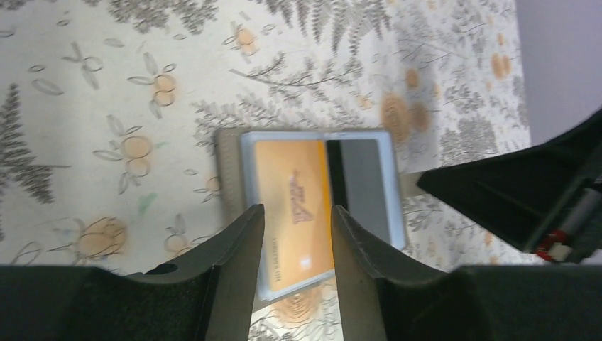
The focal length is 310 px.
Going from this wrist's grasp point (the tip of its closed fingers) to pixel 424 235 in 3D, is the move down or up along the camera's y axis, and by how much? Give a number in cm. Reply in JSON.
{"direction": "down", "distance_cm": 4.0}

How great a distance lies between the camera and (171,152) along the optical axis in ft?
0.514

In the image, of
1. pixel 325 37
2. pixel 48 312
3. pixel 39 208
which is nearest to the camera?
pixel 48 312

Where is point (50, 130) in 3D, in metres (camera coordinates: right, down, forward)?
(-0.106, -0.018, 0.128)

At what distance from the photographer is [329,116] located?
22.7cm

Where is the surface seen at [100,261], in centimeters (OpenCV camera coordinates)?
(-9.0, 3.9, 13.4)

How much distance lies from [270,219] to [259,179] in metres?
0.024

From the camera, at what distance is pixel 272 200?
176mm

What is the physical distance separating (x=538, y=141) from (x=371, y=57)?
0.437 m

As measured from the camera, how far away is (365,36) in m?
0.262

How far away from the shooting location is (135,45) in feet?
0.494

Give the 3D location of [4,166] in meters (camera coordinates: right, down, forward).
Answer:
(-0.116, -0.003, 0.118)

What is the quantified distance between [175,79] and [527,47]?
24.59 inches

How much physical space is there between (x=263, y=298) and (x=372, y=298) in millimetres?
117

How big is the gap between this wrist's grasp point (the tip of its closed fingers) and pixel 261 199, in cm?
3.1

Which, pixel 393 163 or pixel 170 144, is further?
pixel 393 163

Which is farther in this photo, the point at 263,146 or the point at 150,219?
the point at 263,146

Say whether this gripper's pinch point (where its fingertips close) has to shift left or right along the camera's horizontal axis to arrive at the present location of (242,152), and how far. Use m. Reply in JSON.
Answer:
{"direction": "left", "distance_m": 0.032}

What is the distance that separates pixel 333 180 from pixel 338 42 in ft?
0.374

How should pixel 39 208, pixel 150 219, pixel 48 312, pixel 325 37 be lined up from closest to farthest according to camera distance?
1. pixel 48 312
2. pixel 39 208
3. pixel 150 219
4. pixel 325 37

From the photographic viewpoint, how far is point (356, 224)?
4.59 inches

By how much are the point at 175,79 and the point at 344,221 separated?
116mm

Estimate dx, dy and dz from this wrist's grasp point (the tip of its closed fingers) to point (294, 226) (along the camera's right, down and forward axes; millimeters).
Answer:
(-3, 13, 35)

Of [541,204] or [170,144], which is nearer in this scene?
[170,144]

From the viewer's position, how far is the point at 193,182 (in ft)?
0.531

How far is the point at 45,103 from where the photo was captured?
0.127 meters

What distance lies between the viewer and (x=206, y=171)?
16.7 centimetres
